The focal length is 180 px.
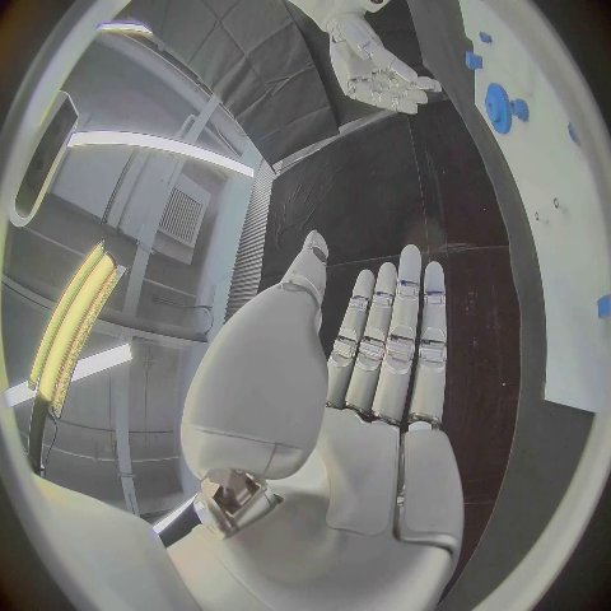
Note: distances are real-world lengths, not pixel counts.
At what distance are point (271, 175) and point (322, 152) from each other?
0.669 metres

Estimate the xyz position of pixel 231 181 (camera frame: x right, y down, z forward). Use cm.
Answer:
(-107.0, -139.5, 202.2)

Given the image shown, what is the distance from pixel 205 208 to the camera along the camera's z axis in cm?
190.1

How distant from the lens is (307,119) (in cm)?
89.8

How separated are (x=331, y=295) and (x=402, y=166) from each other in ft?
2.026

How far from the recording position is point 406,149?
2.105ft

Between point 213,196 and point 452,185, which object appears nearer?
point 452,185

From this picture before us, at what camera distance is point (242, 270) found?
1.488m

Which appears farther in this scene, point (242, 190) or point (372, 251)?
point (242, 190)

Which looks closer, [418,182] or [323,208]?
[418,182]

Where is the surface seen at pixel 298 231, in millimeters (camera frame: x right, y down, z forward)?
(-63, -381, 1040)

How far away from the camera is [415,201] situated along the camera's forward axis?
23.54 inches

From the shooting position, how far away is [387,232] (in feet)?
2.212

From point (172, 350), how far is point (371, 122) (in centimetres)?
255.0

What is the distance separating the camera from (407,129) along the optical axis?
2.117 feet

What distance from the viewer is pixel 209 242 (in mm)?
1904

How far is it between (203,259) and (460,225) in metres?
2.356
